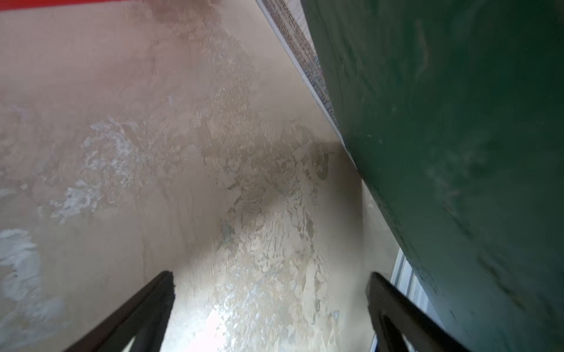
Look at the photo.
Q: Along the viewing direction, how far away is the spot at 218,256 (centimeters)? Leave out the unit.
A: 15
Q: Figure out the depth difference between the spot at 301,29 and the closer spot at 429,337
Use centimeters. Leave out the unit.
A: 28
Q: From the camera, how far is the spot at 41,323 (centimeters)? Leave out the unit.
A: 10
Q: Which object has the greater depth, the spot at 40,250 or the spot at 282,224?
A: spot at 282,224
